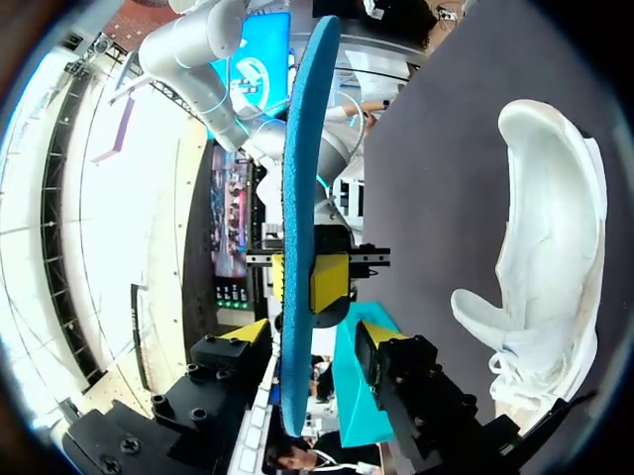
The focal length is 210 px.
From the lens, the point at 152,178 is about 13ft away.
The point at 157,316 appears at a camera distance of 14ft.
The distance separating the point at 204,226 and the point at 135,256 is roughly 8ft.
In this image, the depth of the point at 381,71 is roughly 4ft.
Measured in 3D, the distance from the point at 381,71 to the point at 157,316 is 23ft.
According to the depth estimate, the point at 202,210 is 19ft from the camera.
